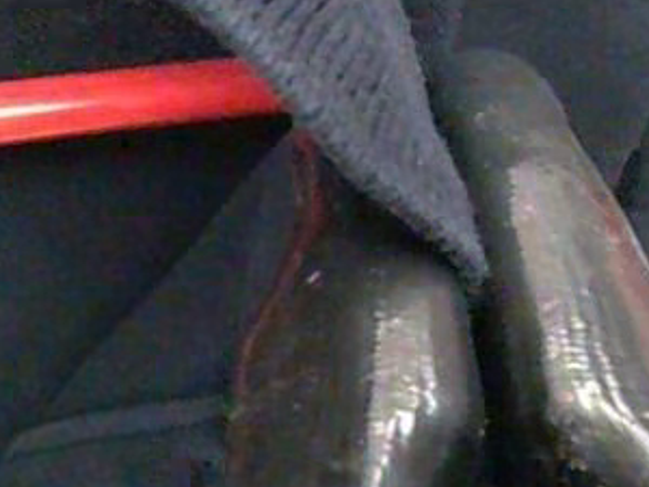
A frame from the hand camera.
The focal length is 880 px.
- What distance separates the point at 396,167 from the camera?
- 6 centimeters
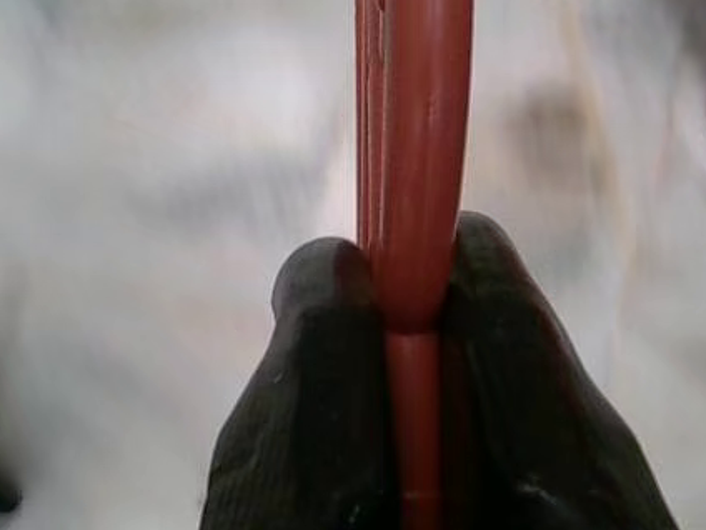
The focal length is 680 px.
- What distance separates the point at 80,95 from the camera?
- 71 centimeters
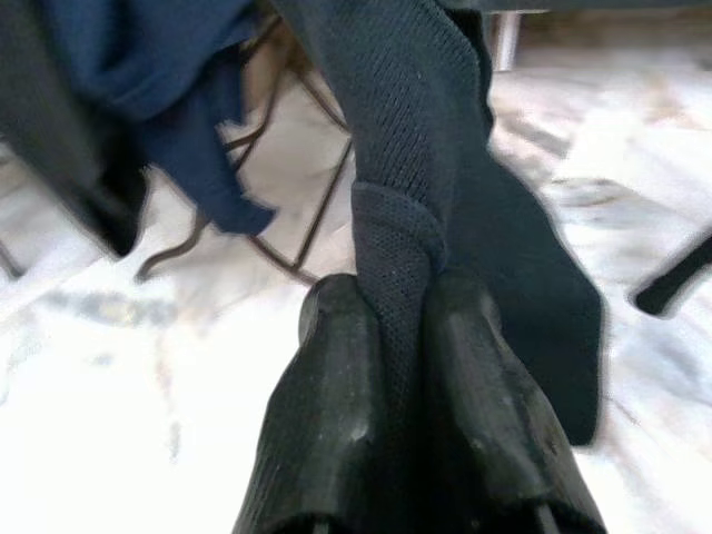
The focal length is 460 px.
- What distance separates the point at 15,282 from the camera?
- 108 centimeters
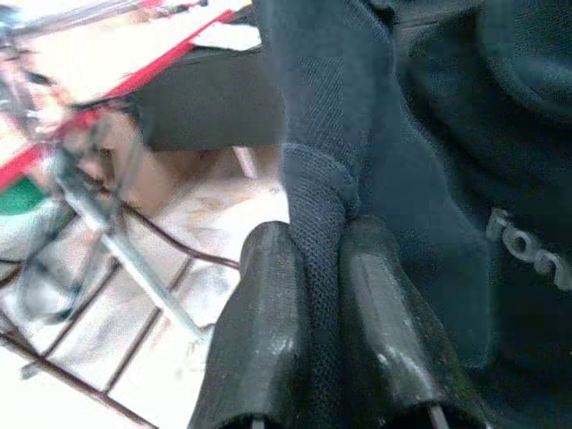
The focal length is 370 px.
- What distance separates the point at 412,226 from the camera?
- 11 centimeters
